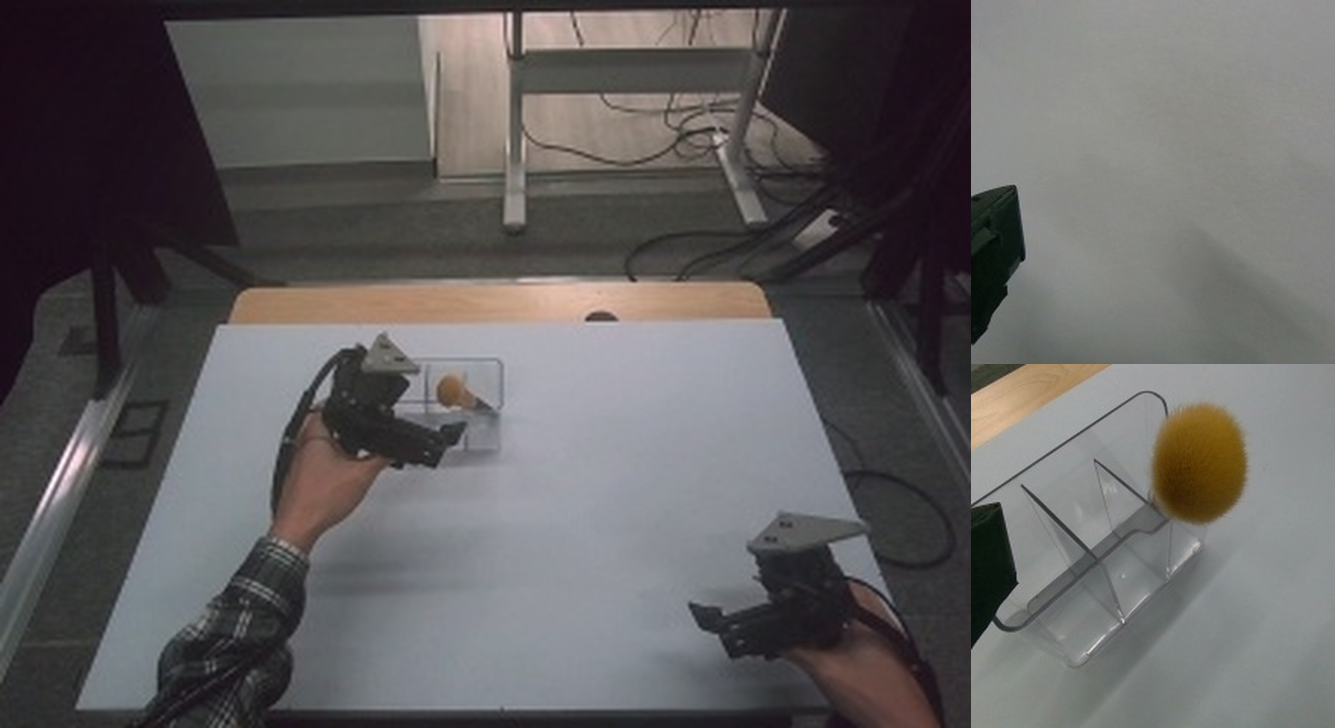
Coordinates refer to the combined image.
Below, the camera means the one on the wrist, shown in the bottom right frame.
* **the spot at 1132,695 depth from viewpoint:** 19.9 cm
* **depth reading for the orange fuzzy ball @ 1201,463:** 8.6 cm
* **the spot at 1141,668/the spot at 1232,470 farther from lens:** the spot at 1141,668
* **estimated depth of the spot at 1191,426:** 8.6 cm
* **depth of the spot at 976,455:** 29.2 cm
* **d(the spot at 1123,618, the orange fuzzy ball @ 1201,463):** 14.9 cm
